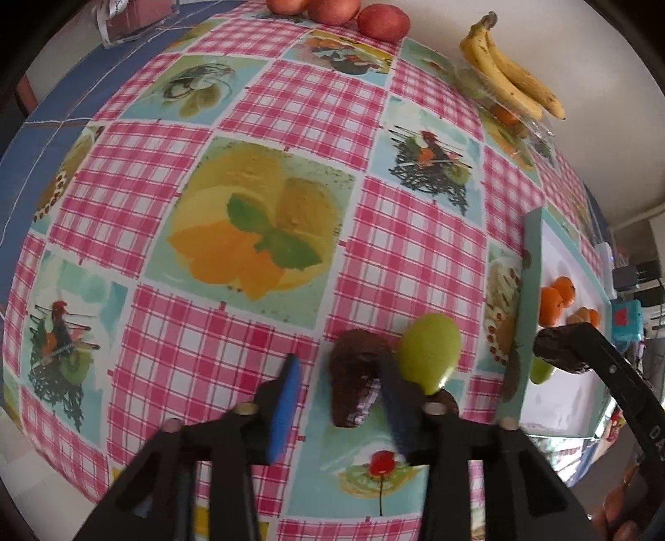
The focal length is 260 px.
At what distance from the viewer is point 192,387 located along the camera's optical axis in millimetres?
124

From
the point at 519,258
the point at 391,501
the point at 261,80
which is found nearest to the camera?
the point at 391,501

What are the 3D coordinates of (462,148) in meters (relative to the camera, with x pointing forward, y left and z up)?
(0.217, -0.135, 0.155)

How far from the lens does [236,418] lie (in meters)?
0.071

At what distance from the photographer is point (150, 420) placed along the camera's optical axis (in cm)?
11.0

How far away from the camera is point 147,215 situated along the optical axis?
132 millimetres

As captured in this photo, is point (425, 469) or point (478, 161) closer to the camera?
point (425, 469)

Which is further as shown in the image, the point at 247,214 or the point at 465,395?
the point at 465,395

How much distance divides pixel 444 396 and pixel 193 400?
0.502ft

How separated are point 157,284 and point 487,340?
0.249 metres

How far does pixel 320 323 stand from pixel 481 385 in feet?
0.478

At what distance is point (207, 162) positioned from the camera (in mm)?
149

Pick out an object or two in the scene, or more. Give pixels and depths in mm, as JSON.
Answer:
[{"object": "green fruit", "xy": [430, 358], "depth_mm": 131}, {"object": "table", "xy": [266, 104], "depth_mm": 169}]

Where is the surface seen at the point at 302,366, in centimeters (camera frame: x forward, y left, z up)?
(14.5, 2.0, -4.3)

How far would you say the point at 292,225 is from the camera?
15.8 centimetres

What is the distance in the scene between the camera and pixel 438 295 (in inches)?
7.02

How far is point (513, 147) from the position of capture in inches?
9.85
